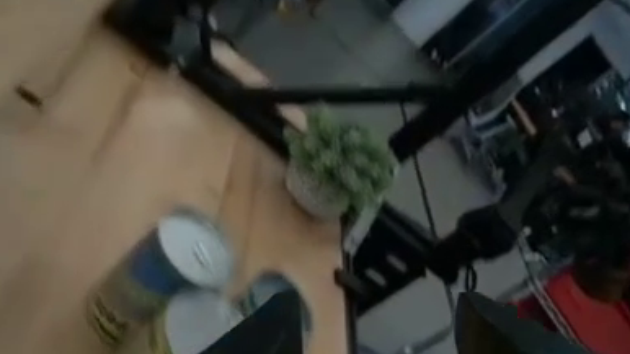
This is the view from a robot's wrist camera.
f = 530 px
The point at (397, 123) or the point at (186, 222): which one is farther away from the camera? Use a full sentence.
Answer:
As for the point at (397, 123) and the point at (186, 222), the farther away is the point at (397, 123).
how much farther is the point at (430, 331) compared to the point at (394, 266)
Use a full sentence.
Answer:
Compared with the point at (394, 266), the point at (430, 331) is farther from the lens by 162.2 cm.
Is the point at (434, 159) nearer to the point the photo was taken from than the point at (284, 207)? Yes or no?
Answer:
No.
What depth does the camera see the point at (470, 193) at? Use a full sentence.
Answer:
The camera depth at the point at (470, 193) is 453.4 cm.
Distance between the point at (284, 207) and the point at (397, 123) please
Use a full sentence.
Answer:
Taking depth into account, the point at (284, 207) and the point at (397, 123) are 21.7 cm apart.
